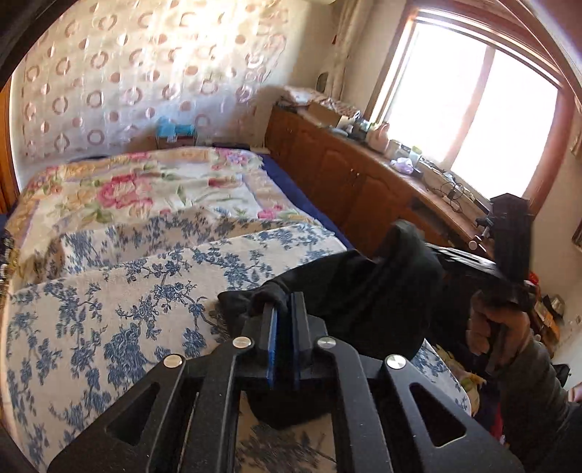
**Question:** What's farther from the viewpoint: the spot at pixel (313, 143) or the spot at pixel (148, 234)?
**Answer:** The spot at pixel (313, 143).

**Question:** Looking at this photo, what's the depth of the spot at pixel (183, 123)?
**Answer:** 1.54 metres.

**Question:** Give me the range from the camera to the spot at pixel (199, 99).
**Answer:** 1.47 metres.

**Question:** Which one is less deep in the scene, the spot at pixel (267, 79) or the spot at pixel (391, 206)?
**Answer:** The spot at pixel (391, 206).

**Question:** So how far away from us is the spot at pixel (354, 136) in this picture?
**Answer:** 1.53 metres.

